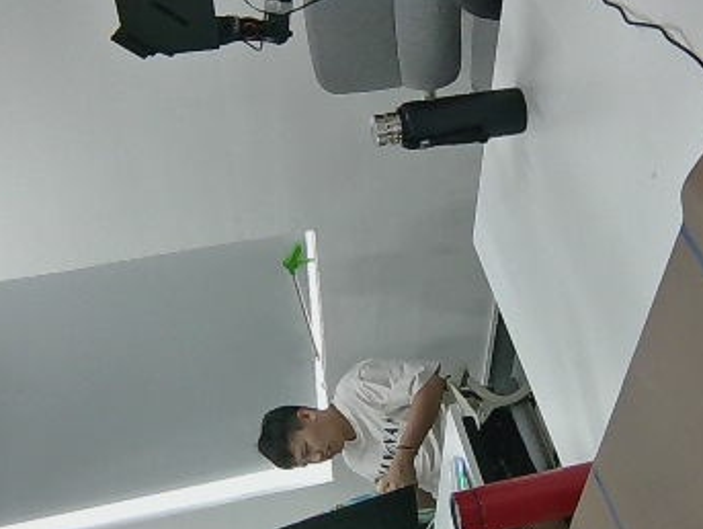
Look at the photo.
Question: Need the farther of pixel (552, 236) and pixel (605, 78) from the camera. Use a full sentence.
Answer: Checking pixel (552, 236) against pixel (605, 78), the farther from the camera turns out to be pixel (552, 236).

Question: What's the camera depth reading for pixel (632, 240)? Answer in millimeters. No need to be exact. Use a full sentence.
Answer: From where the picture was taken, pixel (632, 240) is about 1095 millimeters away.

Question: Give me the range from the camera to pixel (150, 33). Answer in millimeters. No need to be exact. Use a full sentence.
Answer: Measured from the camera, pixel (150, 33) is 1222 millimeters away.

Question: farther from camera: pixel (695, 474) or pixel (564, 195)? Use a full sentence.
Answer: Of pixel (695, 474) and pixel (564, 195), the more distant from the viewpoint is pixel (564, 195).

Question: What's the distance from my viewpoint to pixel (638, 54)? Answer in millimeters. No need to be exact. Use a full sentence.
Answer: The image puts pixel (638, 54) at a depth of 1004 millimeters.

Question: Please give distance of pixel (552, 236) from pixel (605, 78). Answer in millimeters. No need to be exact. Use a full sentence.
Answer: Pixel (552, 236) and pixel (605, 78) sit about 316 millimeters from each other.

